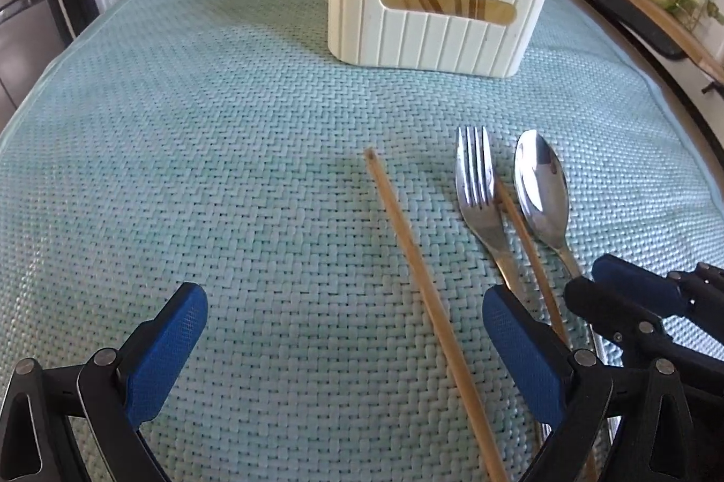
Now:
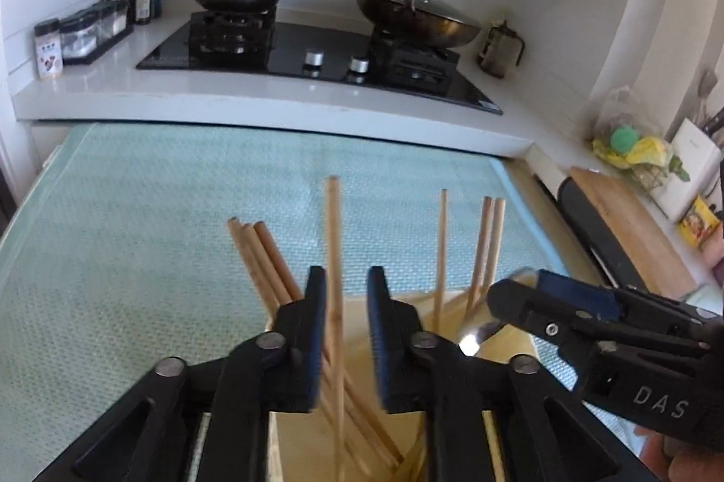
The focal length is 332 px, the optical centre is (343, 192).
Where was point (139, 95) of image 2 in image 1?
out of view
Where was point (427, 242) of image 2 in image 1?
out of view
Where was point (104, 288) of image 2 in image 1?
out of view
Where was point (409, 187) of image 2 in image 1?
out of view
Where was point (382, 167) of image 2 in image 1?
out of view
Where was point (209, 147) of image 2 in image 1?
out of view
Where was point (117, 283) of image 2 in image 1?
out of view
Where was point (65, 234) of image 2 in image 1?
out of view
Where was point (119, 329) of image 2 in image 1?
[214, 1]
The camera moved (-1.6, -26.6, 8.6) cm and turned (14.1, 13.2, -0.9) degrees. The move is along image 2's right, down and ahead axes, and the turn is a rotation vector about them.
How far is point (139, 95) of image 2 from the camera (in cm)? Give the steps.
In image 1: out of view, so can't triangulate
Depth by eye ~ 42.5 cm
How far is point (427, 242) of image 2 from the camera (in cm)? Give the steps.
In image 1: out of view, so can't triangulate
Depth by eye ~ 40.2 cm
